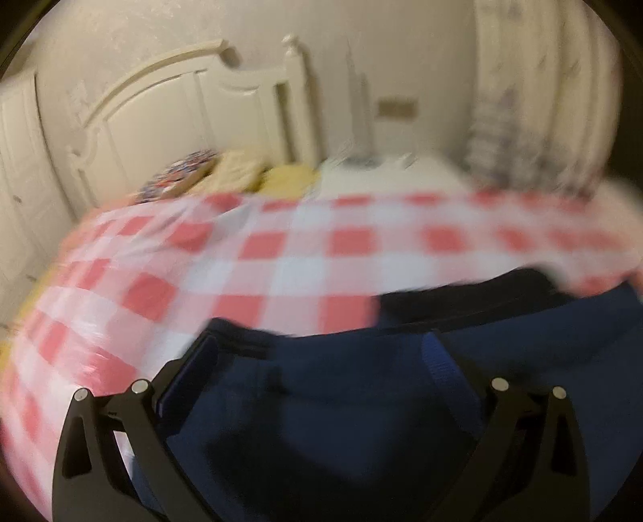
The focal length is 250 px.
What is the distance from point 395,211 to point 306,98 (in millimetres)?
732

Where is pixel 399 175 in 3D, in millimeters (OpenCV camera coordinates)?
(278, -312, 800)

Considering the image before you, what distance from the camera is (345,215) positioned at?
0.35m

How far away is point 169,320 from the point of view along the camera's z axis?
22.3cm

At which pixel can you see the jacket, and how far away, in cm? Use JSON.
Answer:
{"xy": [342, 402], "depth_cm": 14.2}

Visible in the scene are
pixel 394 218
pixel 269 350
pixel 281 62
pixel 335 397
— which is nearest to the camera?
pixel 335 397

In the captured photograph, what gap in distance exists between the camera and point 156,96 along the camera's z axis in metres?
0.73

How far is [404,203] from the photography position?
0.36 m

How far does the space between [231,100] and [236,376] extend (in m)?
1.02

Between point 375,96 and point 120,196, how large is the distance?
140.3 cm

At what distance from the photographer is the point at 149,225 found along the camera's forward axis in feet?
0.99

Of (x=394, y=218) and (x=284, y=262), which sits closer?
(x=284, y=262)

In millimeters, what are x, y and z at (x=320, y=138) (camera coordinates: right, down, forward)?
(2, -529, 952)

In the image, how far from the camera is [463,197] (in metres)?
0.36

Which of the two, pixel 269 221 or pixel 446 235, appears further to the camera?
pixel 269 221

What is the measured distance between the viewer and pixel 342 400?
0.14 meters

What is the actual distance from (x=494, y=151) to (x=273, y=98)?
0.84 meters

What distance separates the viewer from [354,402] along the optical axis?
0.460 feet

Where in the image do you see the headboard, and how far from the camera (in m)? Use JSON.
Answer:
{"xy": [160, 109], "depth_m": 0.777}
